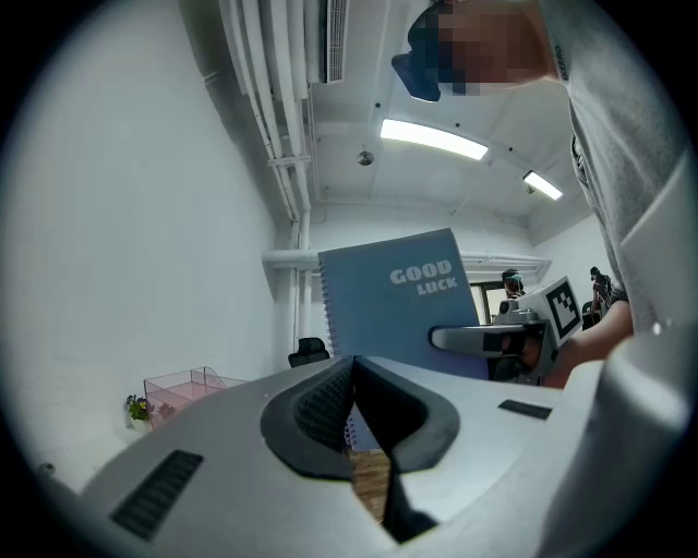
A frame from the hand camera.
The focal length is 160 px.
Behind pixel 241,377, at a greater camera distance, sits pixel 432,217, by 1.2 metres.
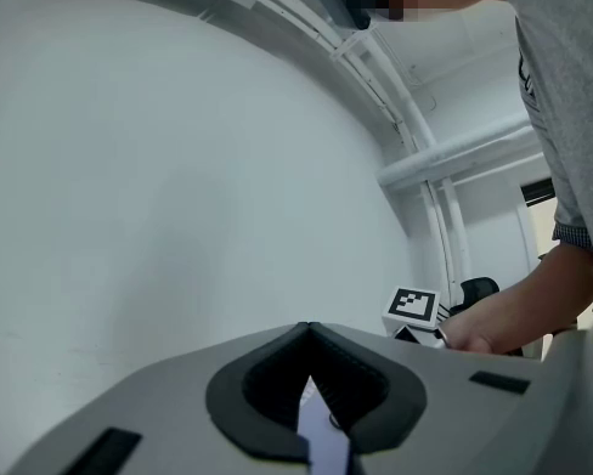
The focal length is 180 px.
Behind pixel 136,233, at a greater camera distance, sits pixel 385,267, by 0.8 metres.
